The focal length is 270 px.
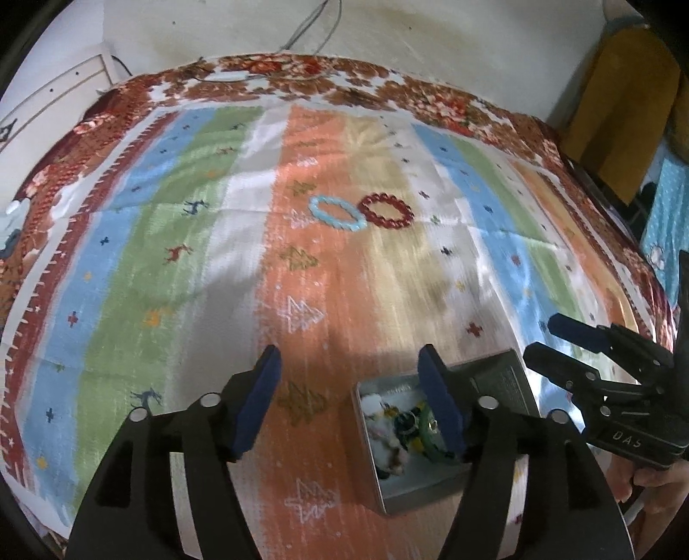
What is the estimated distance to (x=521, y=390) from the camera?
16.9 cm

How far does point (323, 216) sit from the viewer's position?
326 millimetres

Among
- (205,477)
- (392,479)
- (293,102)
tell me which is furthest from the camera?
(293,102)

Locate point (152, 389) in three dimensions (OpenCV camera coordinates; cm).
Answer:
(-16.5, 8.8, 16.4)

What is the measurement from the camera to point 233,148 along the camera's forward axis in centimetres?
38.4

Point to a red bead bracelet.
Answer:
[405,211]

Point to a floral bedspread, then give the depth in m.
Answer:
(267, 66), 0.631 m

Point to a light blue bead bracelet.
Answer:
[321, 206]

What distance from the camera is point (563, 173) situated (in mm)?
744

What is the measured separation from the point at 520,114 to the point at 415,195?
0.987 meters

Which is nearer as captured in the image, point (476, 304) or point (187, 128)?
point (476, 304)

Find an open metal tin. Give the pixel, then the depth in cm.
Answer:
(413, 495), 15.9 cm

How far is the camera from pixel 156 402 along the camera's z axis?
0.521ft

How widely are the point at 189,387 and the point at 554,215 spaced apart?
2.655ft

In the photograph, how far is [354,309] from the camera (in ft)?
0.842

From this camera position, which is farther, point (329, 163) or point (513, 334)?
point (329, 163)

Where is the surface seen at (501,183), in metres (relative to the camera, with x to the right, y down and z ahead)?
(0.363, -0.241, 0.524)

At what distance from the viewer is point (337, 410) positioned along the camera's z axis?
0.199 metres

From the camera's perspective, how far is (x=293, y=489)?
0.491ft

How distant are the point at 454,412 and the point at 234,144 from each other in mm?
492

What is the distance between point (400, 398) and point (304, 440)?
0.089 m
